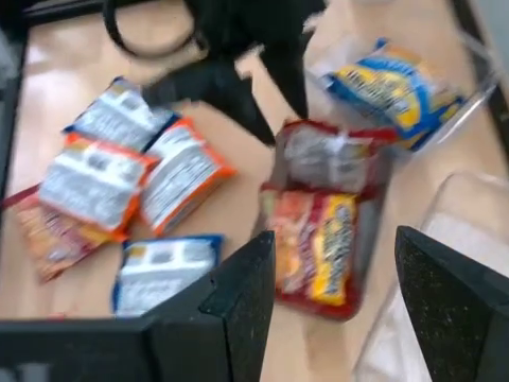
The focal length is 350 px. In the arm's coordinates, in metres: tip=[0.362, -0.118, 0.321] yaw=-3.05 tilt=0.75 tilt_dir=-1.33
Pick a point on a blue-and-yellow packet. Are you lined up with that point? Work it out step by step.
Blue-and-yellow packet: pixel (389, 85)
Where the gripper would land if lowered vertically: (345, 301)
Offset right in the image ≈ 0.060 m
Offset up in the image ≈ 0.237 m
Image right, in the arm's axes = (cos(yaw), sin(yaw)) = (cos(-3.05), sin(-3.05)) = (-0.996, -0.091)
Image up, in the arm's axes = (-sin(yaw), cos(yaw)) = (0.091, -0.996)
Move = offset right × image right + offset up × image up = 0.060 × (-0.996, -0.091) + 0.237 × (0.091, -0.996) = (-0.038, -0.242) m
Goal = tip + move = (0.362, -0.118) + (-0.038, -0.242) = (0.324, -0.360) m
Distance to move = √((-0.038)² + (-0.242)²) = 0.245 m
Lined up (within 0.02 m)? 0.245 ≥ 0.02, so no
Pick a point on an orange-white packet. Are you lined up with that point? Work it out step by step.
Orange-white packet: pixel (92, 185)
Where the gripper would land if lowered vertically: (345, 301)
Offset right in the image ≈ -0.309 m
Offset up in the image ≈ 0.138 m
Image right, in the arm's axes = (cos(yaw), sin(yaw)) = (cos(-3.05), sin(-3.05)) = (-0.996, -0.091)
Image up, in the arm's axes = (-sin(yaw), cos(yaw)) = (0.091, -0.996)
Move = offset right × image right + offset up × image up = -0.309 × (-0.996, -0.091) + 0.138 × (0.091, -0.996) = (0.320, -0.109) m
Goal = tip + move = (0.362, -0.118) + (0.320, -0.109) = (0.682, -0.227) m
Distance to move = √(0.320² + (-0.109)²) = 0.338 m
Lined up (within 0.02 m)? 0.338 ≥ 0.02, so no
